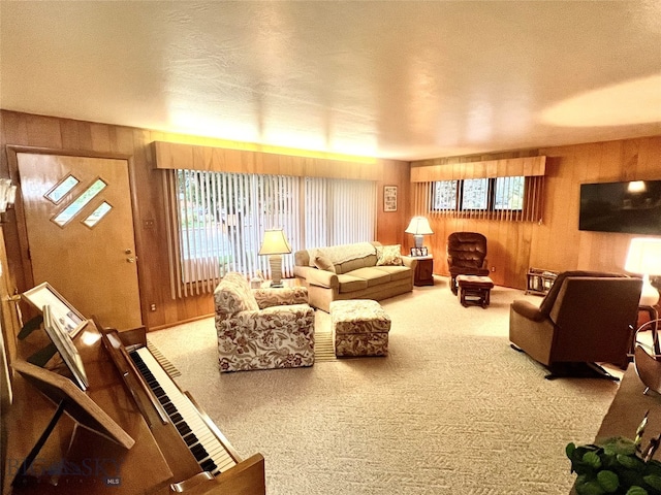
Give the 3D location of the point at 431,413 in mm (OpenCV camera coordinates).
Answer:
(739, 1216, 2391)

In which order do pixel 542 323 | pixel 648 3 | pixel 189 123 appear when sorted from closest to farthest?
pixel 648 3, pixel 542 323, pixel 189 123

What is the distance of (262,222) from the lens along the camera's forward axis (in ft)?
15.6

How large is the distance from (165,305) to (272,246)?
1521 mm

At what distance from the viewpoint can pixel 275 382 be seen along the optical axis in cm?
282

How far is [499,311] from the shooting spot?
4.56m

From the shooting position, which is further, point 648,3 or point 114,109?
point 114,109

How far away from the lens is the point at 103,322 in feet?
11.6

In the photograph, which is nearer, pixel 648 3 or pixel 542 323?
pixel 648 3

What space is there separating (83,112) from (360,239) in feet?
14.9

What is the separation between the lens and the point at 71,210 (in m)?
3.31

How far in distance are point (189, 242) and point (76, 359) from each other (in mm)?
3235

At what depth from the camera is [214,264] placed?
438 cm

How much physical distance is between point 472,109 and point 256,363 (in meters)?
3.04

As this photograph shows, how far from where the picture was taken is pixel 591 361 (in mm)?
2814

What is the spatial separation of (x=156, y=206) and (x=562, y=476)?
4336 mm

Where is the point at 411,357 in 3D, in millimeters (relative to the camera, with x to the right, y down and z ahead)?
(811, 1101, 3262)

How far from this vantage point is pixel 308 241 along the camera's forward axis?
544cm

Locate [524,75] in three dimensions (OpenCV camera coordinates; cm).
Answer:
(126, -112, 212)

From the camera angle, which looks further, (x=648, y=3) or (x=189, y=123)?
(x=189, y=123)

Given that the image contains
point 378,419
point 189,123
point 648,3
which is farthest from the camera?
point 189,123

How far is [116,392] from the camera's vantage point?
1.18m

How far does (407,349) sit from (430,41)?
279cm
